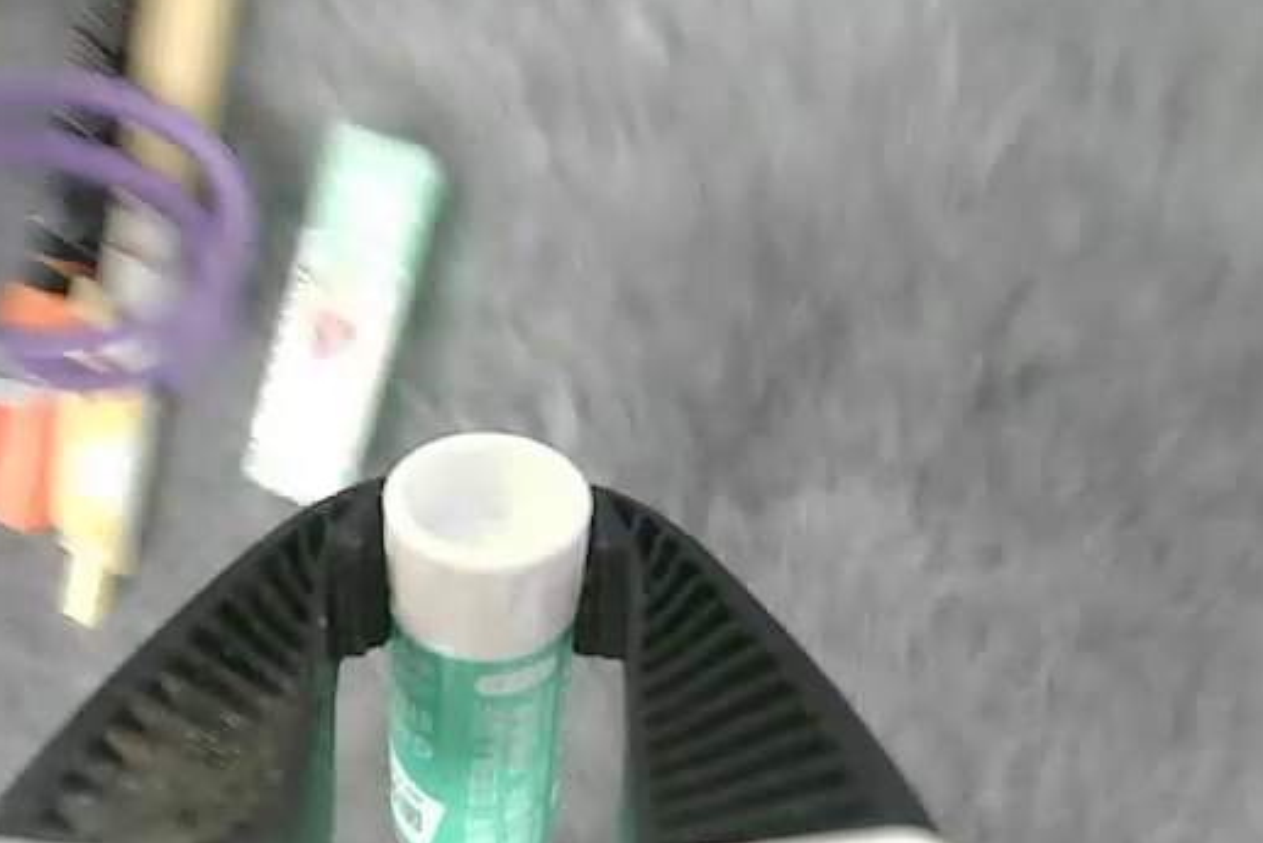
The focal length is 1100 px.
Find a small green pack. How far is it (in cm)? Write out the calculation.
Location: (340, 316)
Edges: (282, 302), (402, 333)
Apparent span = √((402 − 282)² + (333 − 302)²) = 124 px
Actual span ≈ 2.1 cm
Depth = focal length × actual span ÷ apparent span = 1100 × 2.1 ÷ 124 = 18.6 cm
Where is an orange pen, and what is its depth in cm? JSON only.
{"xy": [28, 458], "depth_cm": 19.3}
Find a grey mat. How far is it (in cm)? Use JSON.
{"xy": [924, 120], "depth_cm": 19.6}
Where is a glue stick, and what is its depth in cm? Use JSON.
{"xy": [480, 719], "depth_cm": 12.2}
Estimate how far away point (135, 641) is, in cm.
20.5
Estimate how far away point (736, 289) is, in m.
0.199
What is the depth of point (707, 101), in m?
0.195
